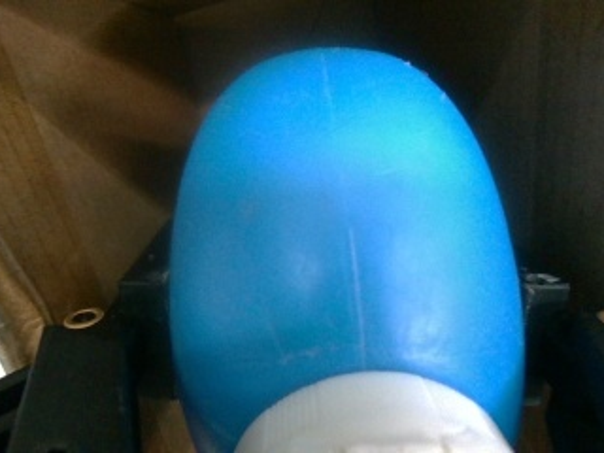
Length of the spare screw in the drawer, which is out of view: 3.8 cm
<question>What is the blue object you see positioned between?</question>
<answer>It is between the black gripper parts on the left and right.</answer>
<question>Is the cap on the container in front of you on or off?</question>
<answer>It's on.</answer>
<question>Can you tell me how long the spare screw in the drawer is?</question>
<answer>3.8 cm</answer>
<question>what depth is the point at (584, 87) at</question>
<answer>6.7 cm</answer>
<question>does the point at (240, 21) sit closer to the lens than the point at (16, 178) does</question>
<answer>no</answer>
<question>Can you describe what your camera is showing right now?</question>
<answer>A smooth, rounded blue plastic object with a white cap fills the middle of my view. Black gripper parts show on both sides of it. Behind it are brown, wood-like surfaces, with deep shadow toward the upper right.</answer>
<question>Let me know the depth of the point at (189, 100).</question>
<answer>18.4 cm</answer>
